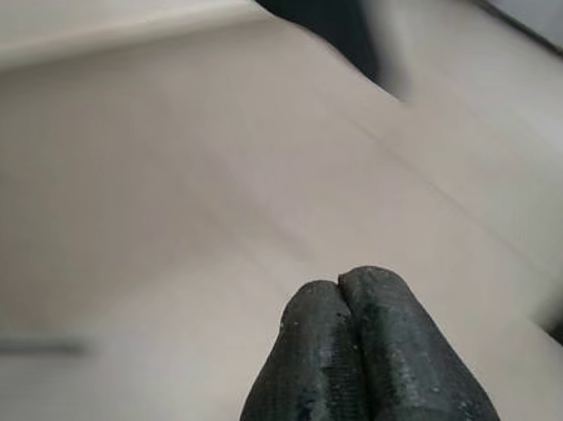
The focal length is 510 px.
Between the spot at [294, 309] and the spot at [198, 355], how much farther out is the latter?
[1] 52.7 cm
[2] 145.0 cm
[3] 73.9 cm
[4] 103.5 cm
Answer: 3
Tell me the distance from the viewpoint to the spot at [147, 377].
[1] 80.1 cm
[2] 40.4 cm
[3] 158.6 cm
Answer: 1
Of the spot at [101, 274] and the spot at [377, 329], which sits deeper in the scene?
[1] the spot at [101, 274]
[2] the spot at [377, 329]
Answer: 1
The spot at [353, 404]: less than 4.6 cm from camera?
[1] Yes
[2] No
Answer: 2
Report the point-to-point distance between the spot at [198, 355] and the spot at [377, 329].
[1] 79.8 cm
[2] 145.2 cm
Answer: 1
